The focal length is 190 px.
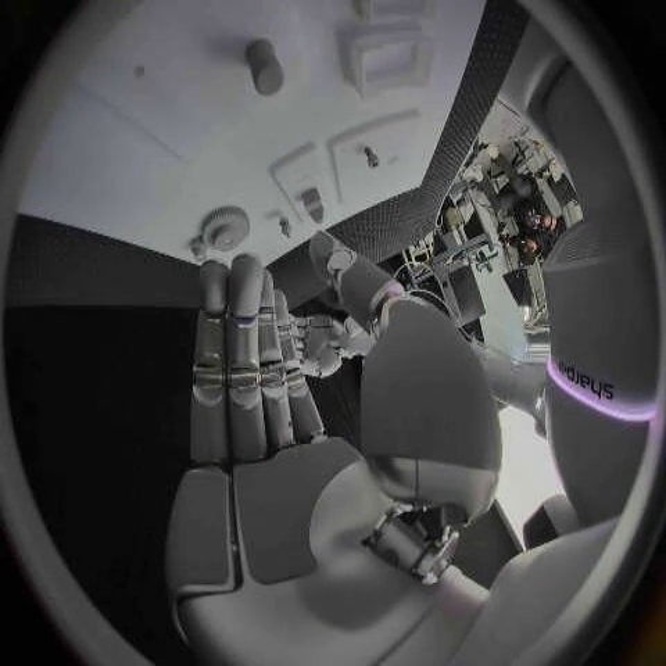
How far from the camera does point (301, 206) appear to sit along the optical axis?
245 millimetres

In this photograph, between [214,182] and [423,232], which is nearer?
[214,182]

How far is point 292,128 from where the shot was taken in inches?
5.17

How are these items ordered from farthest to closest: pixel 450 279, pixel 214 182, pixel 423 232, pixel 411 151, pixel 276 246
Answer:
1. pixel 450 279
2. pixel 423 232
3. pixel 276 246
4. pixel 411 151
5. pixel 214 182

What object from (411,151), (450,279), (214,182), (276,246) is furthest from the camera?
(450,279)

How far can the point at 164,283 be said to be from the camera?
0.22m

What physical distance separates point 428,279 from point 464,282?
26.6 cm

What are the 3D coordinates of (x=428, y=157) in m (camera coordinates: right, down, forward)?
(0.158, -0.222, 0.221)

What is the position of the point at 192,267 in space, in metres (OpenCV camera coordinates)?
(-0.210, -0.080, 0.236)

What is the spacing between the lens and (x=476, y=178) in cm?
137.7

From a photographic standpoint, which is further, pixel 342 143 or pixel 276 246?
pixel 276 246

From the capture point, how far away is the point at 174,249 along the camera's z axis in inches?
7.13

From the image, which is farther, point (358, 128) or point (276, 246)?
point (276, 246)

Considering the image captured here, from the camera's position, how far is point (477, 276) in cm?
251.4

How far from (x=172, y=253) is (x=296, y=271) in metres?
0.29

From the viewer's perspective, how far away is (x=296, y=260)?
0.40 m

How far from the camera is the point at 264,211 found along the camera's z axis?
0.727 ft

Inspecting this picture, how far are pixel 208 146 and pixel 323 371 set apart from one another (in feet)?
1.25

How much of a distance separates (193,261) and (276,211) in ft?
0.45

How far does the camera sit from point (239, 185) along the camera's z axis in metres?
0.16

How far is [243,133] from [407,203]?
1.144 feet

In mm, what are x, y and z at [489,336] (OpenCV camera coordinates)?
(2874, 65, 2599)

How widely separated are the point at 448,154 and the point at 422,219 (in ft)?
0.81
